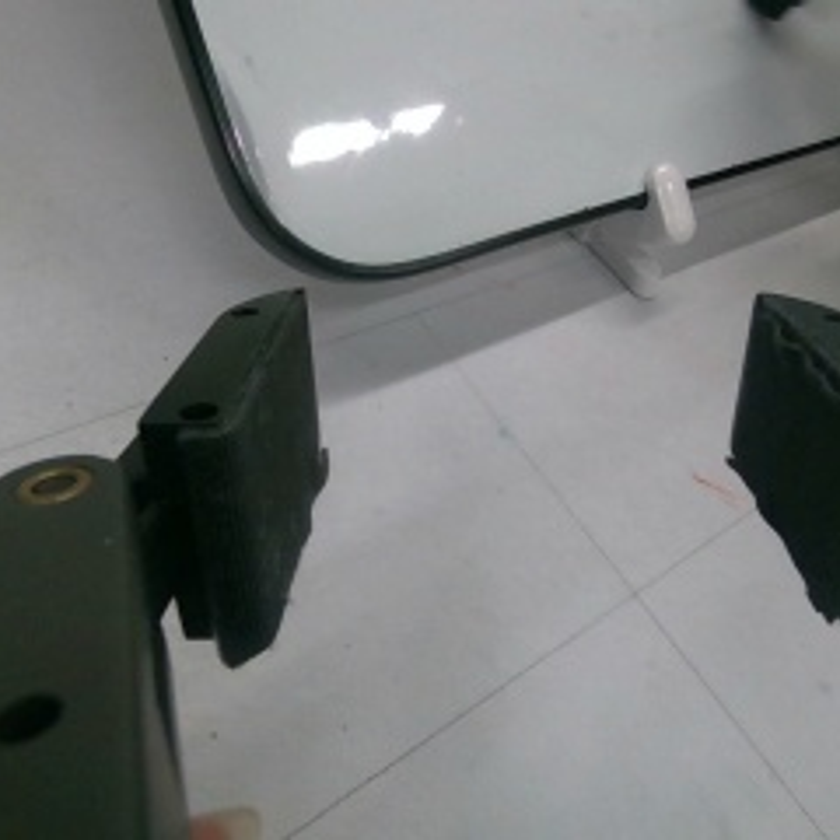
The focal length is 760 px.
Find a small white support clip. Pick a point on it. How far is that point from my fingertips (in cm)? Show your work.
Where the fingertips would meet: at (516, 387), depth ~ 10.8 cm
Small white support clip: at (628, 236), depth ~ 22.5 cm
Ahead = object depth - fingertip depth = 22.5 - 10.8 = 11.7 cm
Right of the fingertips ~ 3.8 cm
Down from the fingertips ~ -5.0 cm
Straight-line distance = sqrt(ahead**2 + right**2 + down**2) = sqrt(11.7**2 + 3.8**2 + (-5.0)**2) = 13.3 cm
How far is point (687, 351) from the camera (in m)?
0.225
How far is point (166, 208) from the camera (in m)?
0.204
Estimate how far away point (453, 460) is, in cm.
18.1
